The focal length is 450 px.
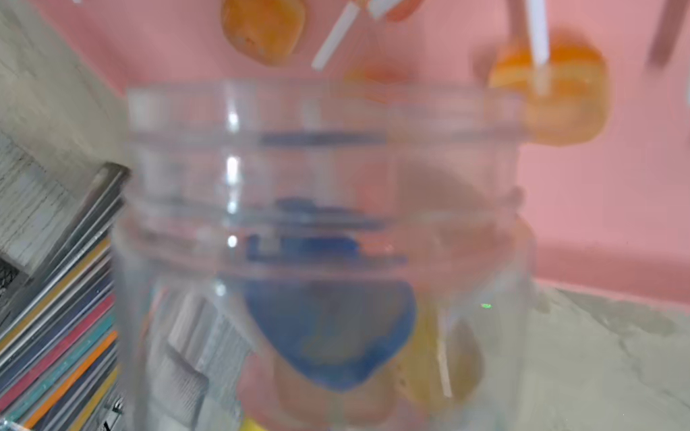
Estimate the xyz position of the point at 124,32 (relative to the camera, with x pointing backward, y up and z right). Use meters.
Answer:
(-0.143, 0.056, -0.072)

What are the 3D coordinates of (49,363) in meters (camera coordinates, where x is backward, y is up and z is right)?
(-0.226, -0.071, -0.152)

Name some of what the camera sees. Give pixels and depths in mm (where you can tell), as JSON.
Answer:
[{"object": "pink tray", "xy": [678, 210], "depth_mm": 108}, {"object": "clear jar", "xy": [321, 210]}]

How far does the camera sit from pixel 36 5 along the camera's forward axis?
13.9cm

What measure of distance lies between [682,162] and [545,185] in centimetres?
2.9

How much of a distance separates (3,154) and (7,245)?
0.076 meters

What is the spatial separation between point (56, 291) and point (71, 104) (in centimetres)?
9.4

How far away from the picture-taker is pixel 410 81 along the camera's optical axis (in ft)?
0.355

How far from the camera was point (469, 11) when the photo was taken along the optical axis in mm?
88

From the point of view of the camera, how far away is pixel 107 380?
24.7 centimetres

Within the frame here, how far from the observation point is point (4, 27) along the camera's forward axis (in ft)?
0.622

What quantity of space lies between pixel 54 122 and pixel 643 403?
0.338m

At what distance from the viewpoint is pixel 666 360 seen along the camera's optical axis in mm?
179

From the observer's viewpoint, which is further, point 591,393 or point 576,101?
point 591,393

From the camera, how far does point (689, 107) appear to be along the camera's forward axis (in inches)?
3.41

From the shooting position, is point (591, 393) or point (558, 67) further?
point (591, 393)

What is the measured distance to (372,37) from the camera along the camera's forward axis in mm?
102

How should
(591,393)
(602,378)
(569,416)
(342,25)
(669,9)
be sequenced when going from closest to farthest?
1. (669,9)
2. (342,25)
3. (602,378)
4. (591,393)
5. (569,416)
